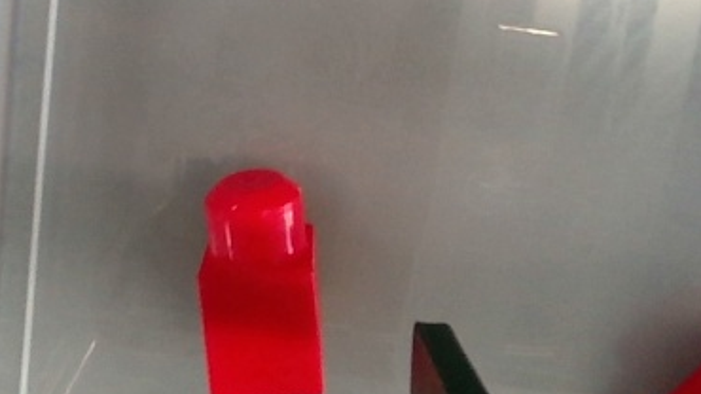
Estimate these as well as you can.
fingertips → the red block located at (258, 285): 3.4 cm
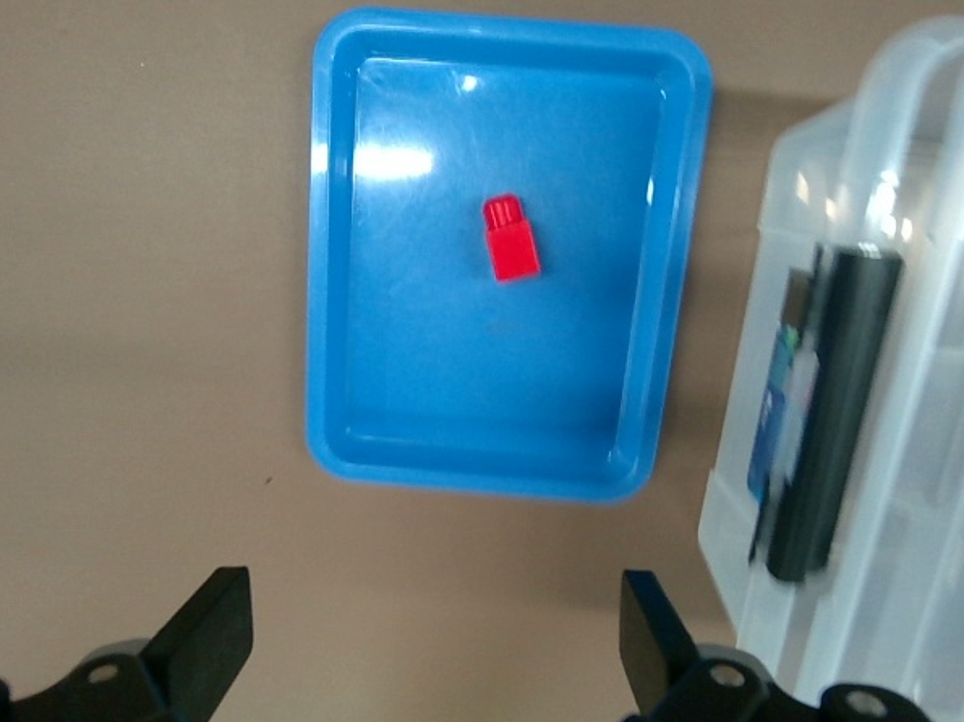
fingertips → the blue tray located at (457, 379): 33.4 cm
